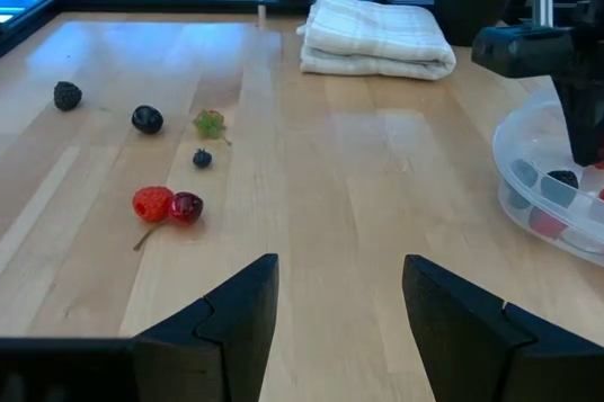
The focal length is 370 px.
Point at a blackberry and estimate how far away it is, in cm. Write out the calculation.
Position in the image: (68, 96)
Edges: (68, 81), (68, 110)
Apparent size = 110 − 81 = 29 px
Physical size ≈ 2.8 cm
Distance = focal length × physical size / apparent size = 370 × 2.8 / 29 = 35.7 cm
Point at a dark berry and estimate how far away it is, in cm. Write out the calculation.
Position in the image: (148, 118)
Edges: (133, 112), (161, 126)
Apparent size = √((161 − 133)² + (126 − 112)²) = 31 px
Physical size ≈ 2.5 cm
Distance = focal length × physical size / apparent size = 370 × 2.5 / 31 = 29.8 cm
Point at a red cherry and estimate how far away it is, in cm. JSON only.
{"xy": [188, 207], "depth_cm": 23.9}
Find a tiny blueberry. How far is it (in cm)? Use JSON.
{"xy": [204, 160], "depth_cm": 29.0}
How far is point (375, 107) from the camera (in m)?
0.374
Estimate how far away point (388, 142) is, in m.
0.330
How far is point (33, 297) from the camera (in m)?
0.202
